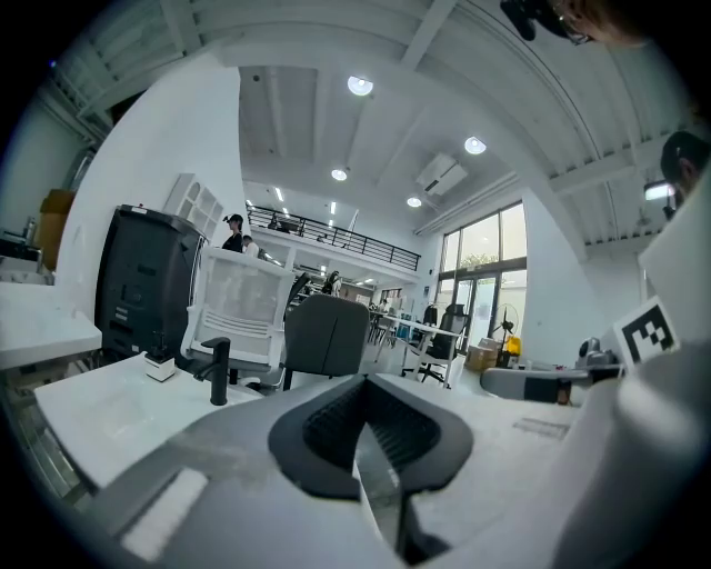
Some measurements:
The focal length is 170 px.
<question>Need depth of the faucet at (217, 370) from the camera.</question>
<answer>0.304m</answer>
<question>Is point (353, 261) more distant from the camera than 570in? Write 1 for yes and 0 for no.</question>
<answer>0</answer>
